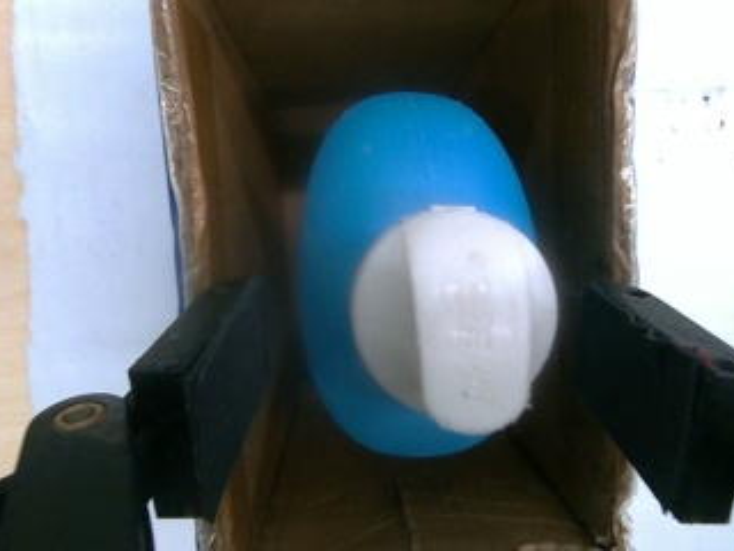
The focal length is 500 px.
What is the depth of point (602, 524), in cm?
12.0
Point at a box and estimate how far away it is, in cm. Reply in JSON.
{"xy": [269, 63], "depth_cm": 18.8}
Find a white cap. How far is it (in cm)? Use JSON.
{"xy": [455, 299], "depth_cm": 7.1}
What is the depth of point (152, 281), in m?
0.273
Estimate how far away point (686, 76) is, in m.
0.274
